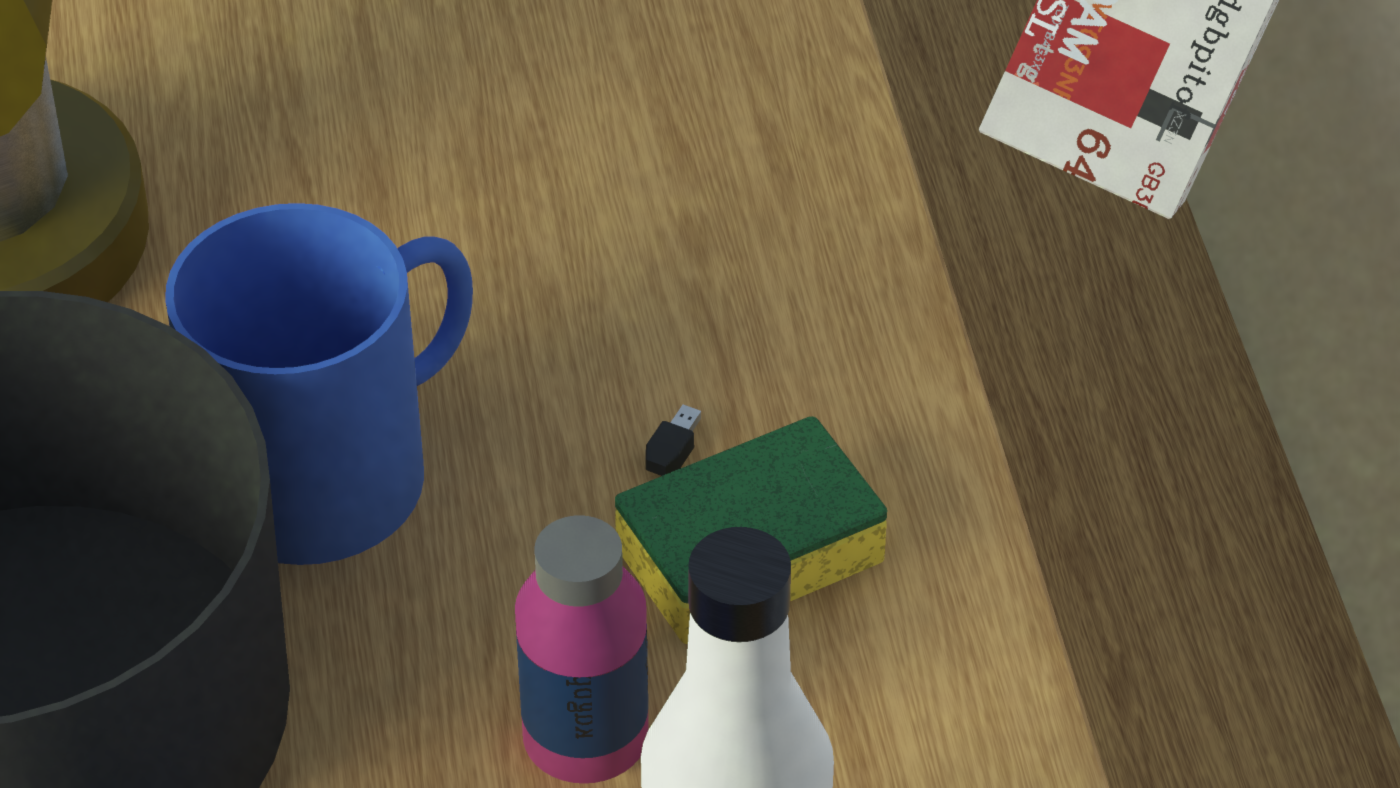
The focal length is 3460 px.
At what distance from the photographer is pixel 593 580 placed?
1.173m

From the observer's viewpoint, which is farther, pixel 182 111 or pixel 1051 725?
pixel 182 111

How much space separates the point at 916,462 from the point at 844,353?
6.5cm

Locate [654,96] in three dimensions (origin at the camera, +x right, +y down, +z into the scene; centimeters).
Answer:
(-2.0, -12.8, 149.3)

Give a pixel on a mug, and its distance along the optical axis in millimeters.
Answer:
[341, 404], 1255 millimeters

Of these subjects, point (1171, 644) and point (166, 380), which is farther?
point (1171, 644)

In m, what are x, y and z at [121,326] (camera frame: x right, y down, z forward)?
(-0.209, -0.024, 1.248)

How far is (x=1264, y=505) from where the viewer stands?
214.7 centimetres

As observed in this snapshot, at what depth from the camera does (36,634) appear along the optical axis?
1.284 m

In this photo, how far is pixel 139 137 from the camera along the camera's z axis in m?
1.476

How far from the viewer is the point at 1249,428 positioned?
86.27 inches

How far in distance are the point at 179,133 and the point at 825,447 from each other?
34.3 cm

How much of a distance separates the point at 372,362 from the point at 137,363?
0.086 metres

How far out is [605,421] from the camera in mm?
1363

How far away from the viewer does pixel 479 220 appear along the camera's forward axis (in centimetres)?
144.1

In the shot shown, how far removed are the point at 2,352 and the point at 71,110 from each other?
196mm

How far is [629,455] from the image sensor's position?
1.350 meters

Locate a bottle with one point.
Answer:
(582,654)

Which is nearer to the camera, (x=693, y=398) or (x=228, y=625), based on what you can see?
(x=228, y=625)
